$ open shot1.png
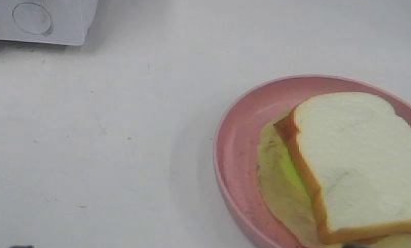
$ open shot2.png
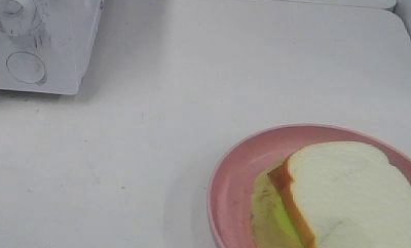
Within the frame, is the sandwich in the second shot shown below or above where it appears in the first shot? below
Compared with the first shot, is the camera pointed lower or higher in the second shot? higher
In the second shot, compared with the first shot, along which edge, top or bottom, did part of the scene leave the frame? bottom
